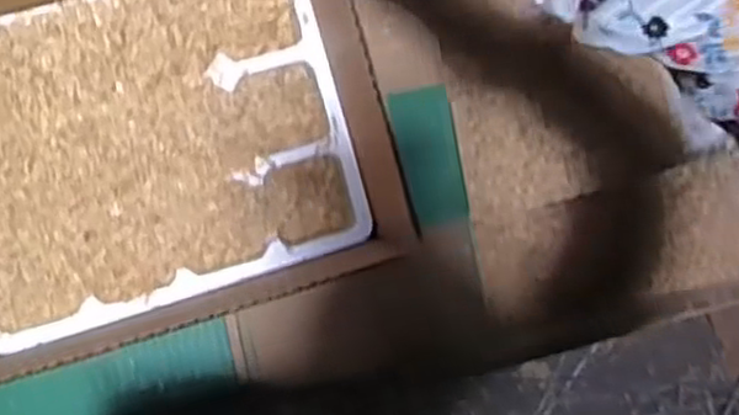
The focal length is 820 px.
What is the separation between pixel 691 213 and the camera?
81.0 cm

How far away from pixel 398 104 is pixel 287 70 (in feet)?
0.36

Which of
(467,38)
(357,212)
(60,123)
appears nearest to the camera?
(60,123)

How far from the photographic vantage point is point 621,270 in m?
0.78

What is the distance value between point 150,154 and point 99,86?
4.9 centimetres

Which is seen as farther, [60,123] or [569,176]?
[569,176]

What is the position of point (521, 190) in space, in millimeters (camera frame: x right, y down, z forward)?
(122, -13, 675)

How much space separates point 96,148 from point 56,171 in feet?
0.09

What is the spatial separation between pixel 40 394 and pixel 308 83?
0.955 ft

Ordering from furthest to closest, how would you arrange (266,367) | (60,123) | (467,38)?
(467,38), (266,367), (60,123)

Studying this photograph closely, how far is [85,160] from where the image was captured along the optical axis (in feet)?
1.54

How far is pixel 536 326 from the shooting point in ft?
2.58

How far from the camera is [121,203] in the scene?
18.75 inches

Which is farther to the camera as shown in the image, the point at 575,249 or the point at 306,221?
the point at 575,249

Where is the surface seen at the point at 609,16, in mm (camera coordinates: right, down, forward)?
(89, -71, 319)

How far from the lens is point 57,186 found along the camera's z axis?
1.534 feet

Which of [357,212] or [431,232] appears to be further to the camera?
[431,232]

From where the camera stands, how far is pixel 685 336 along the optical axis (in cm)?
153.1

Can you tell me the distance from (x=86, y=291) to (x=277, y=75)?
0.17 meters

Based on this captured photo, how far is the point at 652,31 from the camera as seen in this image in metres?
0.31

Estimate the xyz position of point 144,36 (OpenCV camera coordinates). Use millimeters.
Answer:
(-132, -99, 480)

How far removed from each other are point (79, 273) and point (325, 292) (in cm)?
18.3

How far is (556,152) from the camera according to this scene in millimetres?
673
